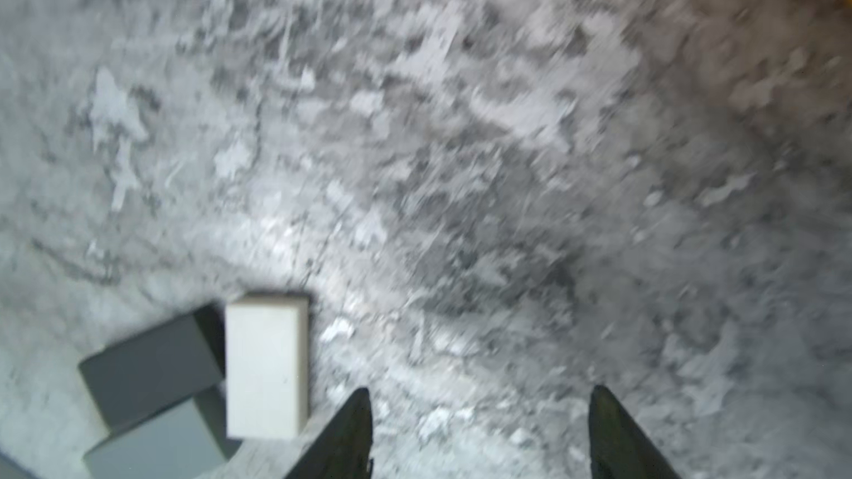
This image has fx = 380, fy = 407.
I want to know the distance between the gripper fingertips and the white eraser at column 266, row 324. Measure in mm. 84 mm
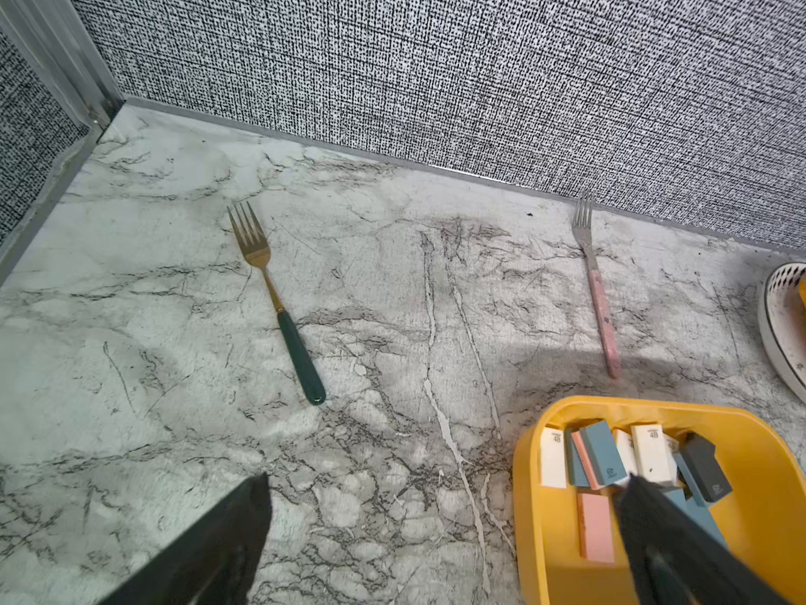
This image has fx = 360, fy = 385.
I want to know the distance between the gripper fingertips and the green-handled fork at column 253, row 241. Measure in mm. 311 mm
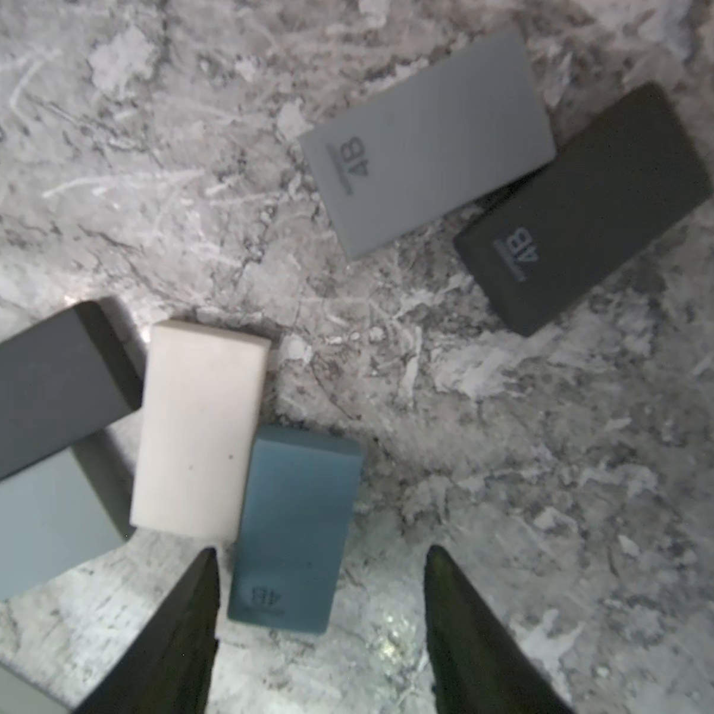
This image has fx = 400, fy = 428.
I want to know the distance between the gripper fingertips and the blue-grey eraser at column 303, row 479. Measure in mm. 24 mm
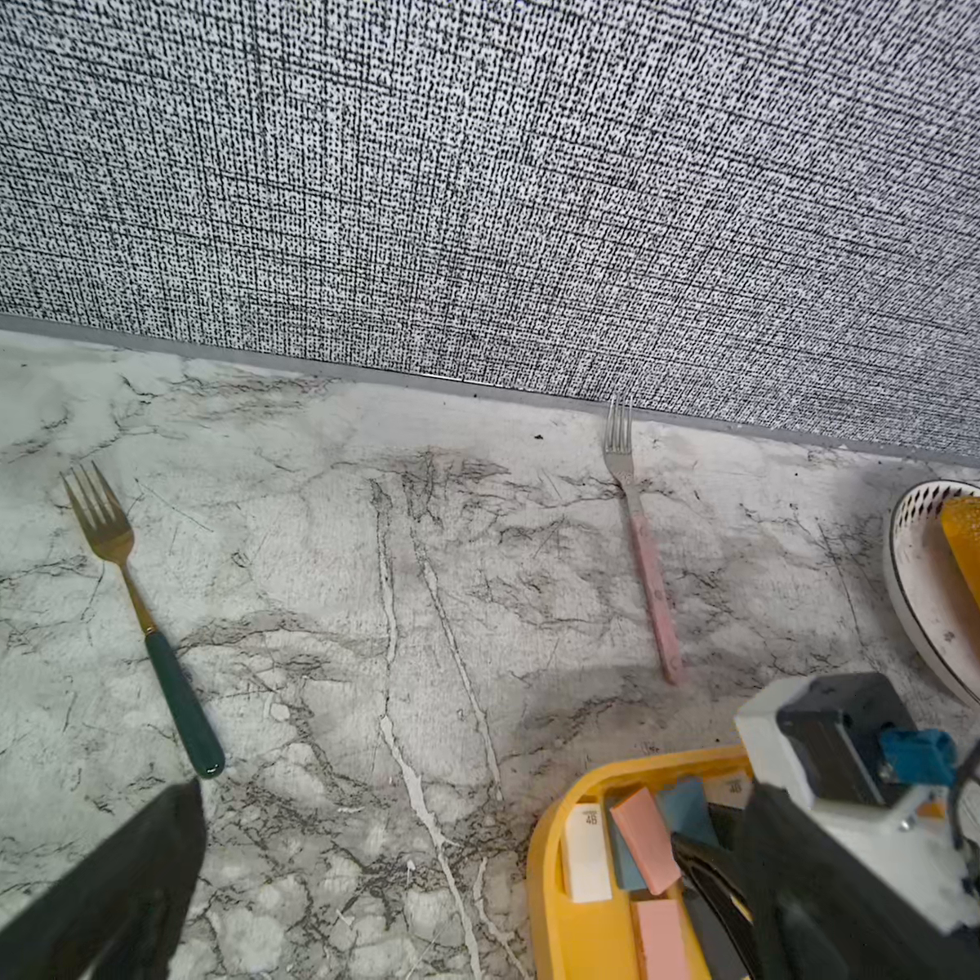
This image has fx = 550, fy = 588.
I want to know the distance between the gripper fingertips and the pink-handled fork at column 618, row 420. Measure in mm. 402 mm
